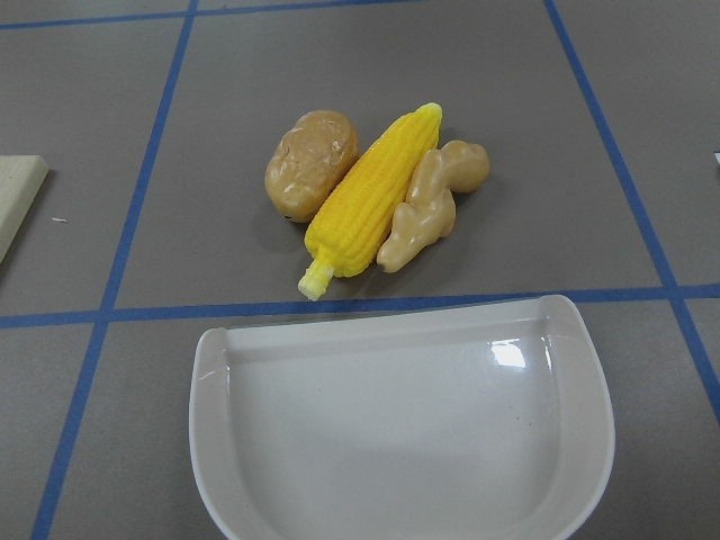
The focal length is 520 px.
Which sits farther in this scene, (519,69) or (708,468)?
(519,69)

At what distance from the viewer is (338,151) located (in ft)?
1.254

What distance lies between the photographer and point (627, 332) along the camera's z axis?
0.342 m

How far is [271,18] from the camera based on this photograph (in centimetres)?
57.4

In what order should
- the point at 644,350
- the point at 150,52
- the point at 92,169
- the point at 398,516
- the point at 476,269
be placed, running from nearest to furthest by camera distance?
the point at 398,516 < the point at 644,350 < the point at 476,269 < the point at 92,169 < the point at 150,52

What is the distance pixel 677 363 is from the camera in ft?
1.075

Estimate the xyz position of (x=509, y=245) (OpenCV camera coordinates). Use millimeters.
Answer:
(110, -20, 387)

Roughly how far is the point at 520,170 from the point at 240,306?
0.815 feet

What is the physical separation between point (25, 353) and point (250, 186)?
20.3cm

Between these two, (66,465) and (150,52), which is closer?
(66,465)

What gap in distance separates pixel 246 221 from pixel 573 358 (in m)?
0.256

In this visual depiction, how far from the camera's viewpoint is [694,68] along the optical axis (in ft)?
1.603

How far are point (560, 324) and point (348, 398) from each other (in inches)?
5.55

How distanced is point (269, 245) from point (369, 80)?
0.211 meters

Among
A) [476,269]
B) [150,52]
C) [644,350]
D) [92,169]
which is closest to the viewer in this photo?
[644,350]

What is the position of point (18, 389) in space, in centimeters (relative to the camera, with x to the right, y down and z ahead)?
(-22.4, 7.6, 34.1)

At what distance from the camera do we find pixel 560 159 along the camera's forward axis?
17.07 inches

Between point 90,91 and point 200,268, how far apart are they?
264 millimetres

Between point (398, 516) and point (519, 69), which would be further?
point (519, 69)

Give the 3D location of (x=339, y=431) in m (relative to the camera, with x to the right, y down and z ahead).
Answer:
(-0.013, 0.095, 0.314)

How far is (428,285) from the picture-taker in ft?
1.217

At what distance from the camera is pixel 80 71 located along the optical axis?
1.764 ft

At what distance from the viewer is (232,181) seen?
438 millimetres
